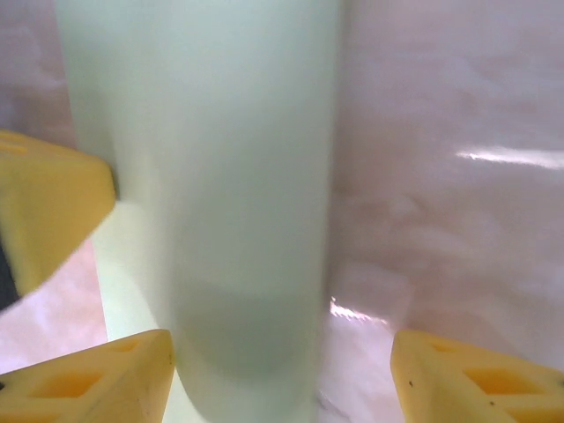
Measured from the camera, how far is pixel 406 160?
87 millimetres

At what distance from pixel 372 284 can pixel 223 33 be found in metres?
0.077

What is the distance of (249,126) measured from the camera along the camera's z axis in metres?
0.090

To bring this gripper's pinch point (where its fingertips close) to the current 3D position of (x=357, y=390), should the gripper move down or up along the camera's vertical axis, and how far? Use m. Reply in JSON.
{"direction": "down", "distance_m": 0.020}

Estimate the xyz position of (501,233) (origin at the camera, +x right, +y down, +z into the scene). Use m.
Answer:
(0.055, 0.004, 0.085)

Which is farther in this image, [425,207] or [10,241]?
[425,207]

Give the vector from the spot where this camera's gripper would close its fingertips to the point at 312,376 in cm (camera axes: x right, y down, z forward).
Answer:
(0.9, 1.6, 1.6)

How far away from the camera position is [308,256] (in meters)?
0.095

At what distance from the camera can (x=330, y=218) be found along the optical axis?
9.6cm

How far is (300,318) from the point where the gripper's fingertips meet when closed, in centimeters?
0.9

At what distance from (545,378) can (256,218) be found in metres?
0.070

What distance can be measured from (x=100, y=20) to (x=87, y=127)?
31mm

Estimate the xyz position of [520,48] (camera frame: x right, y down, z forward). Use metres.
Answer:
(0.052, -0.036, 0.075)

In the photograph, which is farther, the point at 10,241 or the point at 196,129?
the point at 196,129

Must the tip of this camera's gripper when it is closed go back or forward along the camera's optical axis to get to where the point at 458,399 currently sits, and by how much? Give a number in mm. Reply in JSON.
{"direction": "back", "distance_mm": 33}

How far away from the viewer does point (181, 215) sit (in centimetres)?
10.1

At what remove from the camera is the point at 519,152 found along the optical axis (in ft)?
0.262

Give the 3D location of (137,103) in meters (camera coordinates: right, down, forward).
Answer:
(-0.042, -0.032, 0.100)

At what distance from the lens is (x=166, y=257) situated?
0.105 metres

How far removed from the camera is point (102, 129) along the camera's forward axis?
0.106 m

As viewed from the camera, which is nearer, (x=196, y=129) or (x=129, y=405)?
(x=129, y=405)

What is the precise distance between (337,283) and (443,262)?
1.15 inches

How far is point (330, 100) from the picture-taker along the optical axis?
8.6cm

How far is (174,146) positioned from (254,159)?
2.5cm
